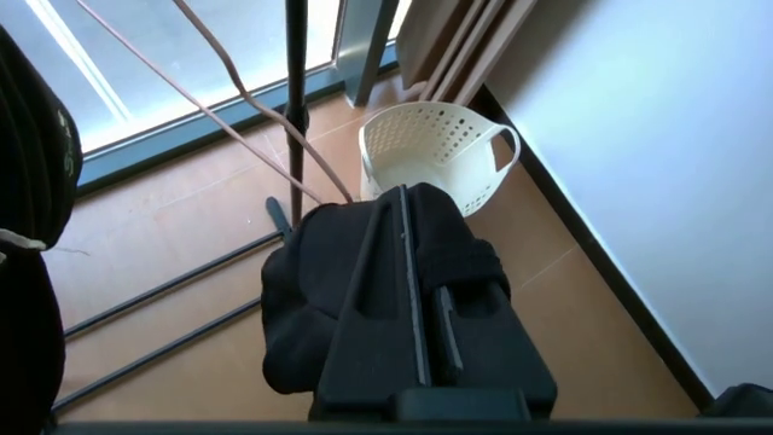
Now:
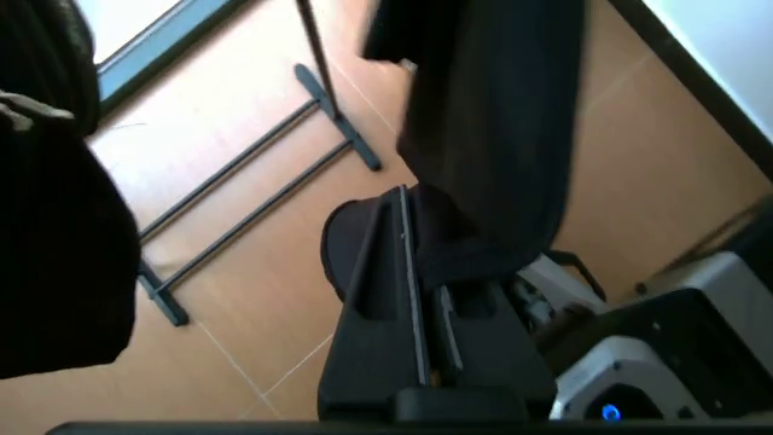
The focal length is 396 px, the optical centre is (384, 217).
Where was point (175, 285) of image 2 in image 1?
[67, 408]
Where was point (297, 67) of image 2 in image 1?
[270, 199]
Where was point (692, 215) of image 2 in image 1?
[612, 400]
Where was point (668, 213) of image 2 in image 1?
[591, 395]
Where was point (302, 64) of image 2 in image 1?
[275, 199]
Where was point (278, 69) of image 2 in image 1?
[250, 197]
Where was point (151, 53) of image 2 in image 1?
[130, 159]
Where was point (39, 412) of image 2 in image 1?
out of view
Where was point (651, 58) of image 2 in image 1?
[577, 250]
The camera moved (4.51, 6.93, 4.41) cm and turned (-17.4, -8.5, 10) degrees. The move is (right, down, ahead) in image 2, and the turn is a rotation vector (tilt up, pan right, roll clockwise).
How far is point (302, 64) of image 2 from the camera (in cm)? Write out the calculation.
In image 1: (275, 199)
Lens distortion: small
With the camera's turn undone = (275, 199) rotated by (17.4, 8.5, -10) degrees = (320, 91)
Parallax in y = 91 − 64 = 27 px
Pixels from centre = 91 − 217 = -126 px
Depth = (focal length × move down − pixels from centre × move ahead) ÷ parallax = (396 × 6.93 − (-126) × 4.41) ÷ 27 = (2744.28 − (-555.66)) ÷ 27 = 3299.94 ÷ 27 = 122.2 cm
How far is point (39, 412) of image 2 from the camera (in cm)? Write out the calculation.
In image 1: out of view, so can't triangulate
Depth ≈ 114.2 cm
